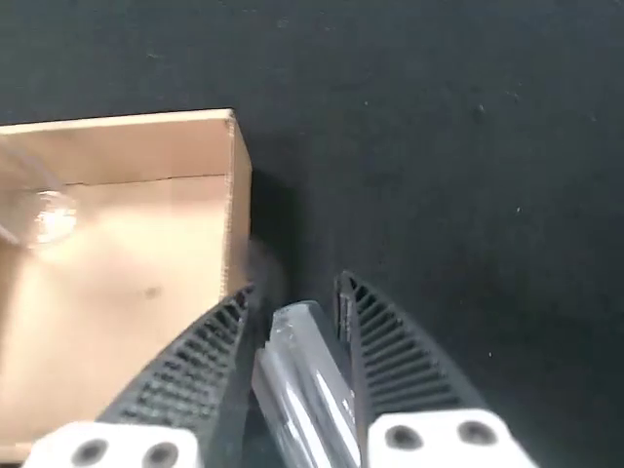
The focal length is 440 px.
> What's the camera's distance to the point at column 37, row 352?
0.230 metres.
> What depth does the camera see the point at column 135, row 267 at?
0.242 metres.
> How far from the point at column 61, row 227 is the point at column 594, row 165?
0.296 metres.
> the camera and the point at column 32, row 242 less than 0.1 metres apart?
Nope.
